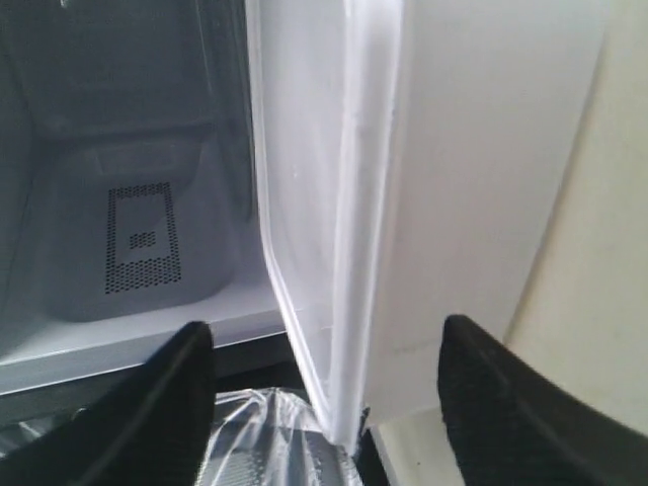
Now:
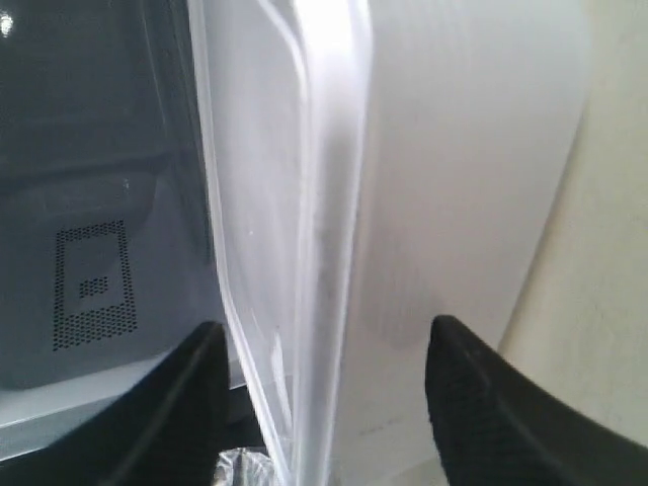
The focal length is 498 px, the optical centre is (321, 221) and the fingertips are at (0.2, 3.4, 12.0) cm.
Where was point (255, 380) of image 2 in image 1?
[296, 327]
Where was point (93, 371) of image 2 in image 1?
[142, 312]
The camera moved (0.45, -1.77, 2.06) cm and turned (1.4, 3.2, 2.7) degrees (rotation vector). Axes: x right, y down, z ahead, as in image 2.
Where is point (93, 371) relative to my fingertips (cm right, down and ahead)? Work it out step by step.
In image 1: (142, 312)
Lens distortion: small
With the camera's turn undone = (142, 312) rotated by (-1.4, -3.2, -2.7) degrees = (114, 336)
Parallax in y = 336 - 371 = -35 px
Pixels from centre = 336 - 221 = 115 px
Depth = (focal length · move down - pixels from centre · move ahead) / parallax = (498 · (-1.77) - 115 · 2.06) / (-35) = (-881.46 - 236.9) / (-35) = -1118.36 / (-35) = 32.0 cm
Right of the camera ≈ -14.5 cm
Down from the camera ≈ 9.5 cm
From the fingertips = (right, down, depth) - fingertips = (-14.5, 9.5, 32.0) - (0.2, 3.4, 12.0) = (-14.7, 6.1, 20.0) cm
Is that point where the fingertips would close? no
